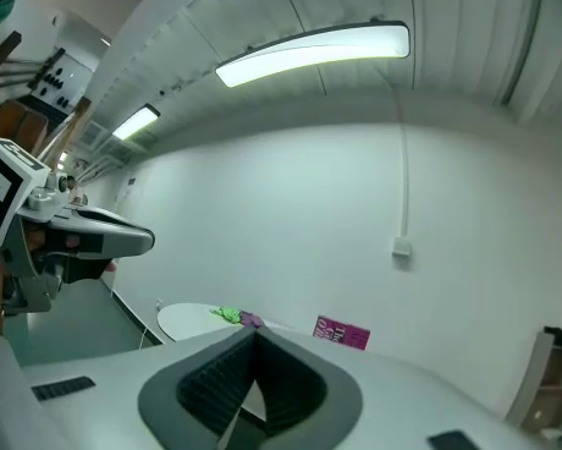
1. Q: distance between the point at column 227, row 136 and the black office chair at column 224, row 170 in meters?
not in frame
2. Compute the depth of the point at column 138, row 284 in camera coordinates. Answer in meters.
1.63
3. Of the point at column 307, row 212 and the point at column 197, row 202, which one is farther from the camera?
point at column 197, row 202
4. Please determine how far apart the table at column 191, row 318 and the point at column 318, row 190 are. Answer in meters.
0.99
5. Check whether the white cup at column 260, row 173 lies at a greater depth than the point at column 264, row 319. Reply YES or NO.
not in the image
